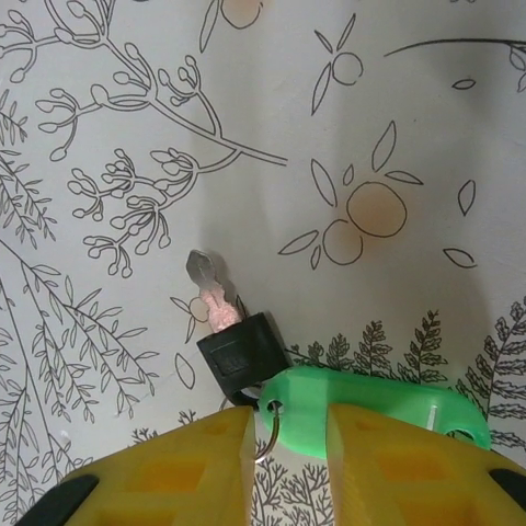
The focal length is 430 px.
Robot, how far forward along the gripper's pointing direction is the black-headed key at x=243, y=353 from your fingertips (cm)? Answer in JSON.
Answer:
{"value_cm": 1.1}
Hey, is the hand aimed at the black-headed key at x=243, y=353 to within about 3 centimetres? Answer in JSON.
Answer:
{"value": true}
